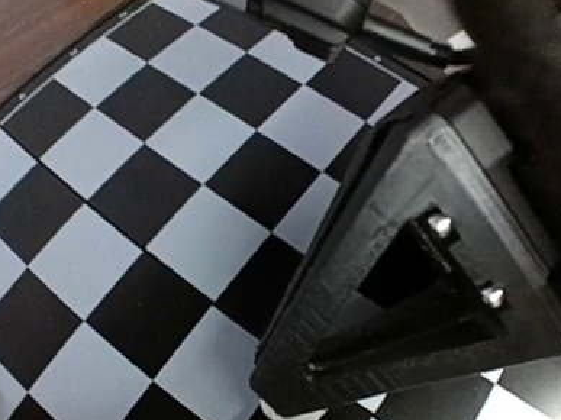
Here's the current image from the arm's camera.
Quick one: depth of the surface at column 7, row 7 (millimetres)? About 250 millimetres.
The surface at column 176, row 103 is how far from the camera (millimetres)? About 196 millimetres.
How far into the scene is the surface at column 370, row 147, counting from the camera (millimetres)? About 133 millimetres.
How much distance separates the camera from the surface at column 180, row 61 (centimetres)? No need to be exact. About 21 centimetres.
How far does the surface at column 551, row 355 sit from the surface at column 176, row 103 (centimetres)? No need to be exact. About 16 centimetres.
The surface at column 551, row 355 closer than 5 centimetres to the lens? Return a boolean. False
